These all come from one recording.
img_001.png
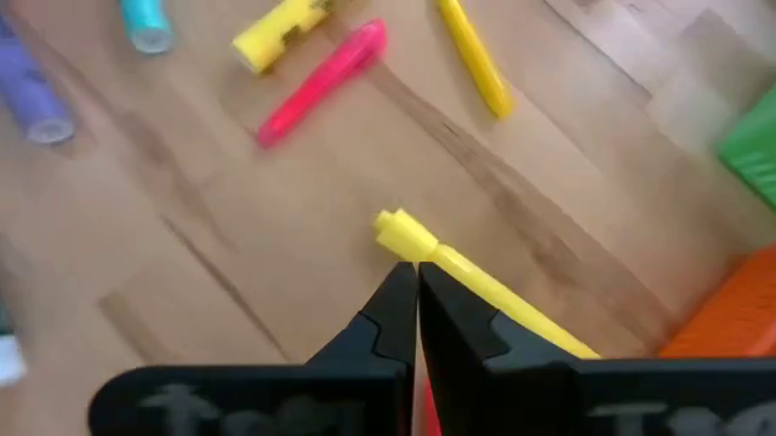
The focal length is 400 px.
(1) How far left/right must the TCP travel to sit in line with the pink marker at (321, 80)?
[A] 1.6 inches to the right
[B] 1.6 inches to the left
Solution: B
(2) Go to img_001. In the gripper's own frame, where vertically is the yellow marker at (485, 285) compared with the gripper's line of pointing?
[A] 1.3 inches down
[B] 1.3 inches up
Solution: A
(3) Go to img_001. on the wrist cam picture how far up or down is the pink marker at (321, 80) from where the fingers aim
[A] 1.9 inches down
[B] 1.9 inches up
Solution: B
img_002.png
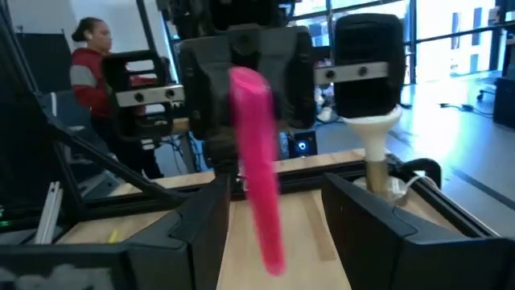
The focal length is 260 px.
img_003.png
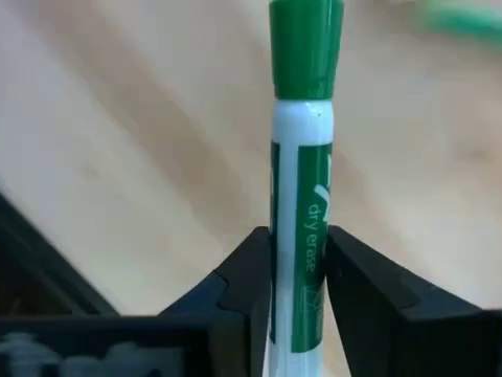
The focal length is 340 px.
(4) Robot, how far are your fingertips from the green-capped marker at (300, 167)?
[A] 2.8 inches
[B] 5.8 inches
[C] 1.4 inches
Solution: C
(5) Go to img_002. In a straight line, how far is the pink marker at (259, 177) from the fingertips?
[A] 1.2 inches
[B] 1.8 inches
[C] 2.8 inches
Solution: A
